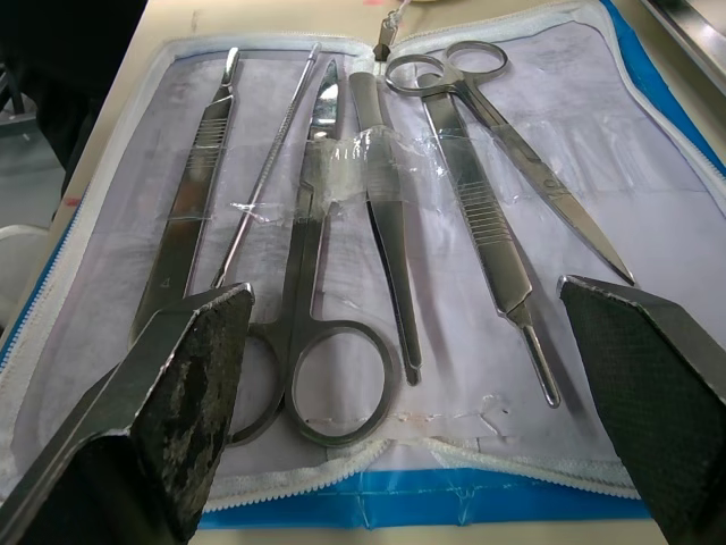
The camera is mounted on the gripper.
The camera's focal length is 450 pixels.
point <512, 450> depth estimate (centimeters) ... 8.1
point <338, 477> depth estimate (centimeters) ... 8.1
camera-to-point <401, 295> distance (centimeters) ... 10.2
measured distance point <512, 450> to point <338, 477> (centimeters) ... 3.2
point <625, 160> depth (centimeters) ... 11.8
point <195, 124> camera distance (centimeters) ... 14.8
